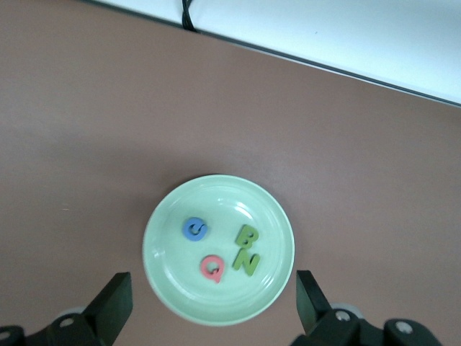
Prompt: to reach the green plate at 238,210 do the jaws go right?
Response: yes

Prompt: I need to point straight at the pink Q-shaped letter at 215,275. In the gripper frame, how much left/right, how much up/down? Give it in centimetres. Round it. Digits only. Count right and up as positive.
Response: -1, -11

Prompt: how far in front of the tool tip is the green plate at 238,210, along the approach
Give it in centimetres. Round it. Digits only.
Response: 23

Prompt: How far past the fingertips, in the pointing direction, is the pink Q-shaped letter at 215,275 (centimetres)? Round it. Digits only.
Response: 21

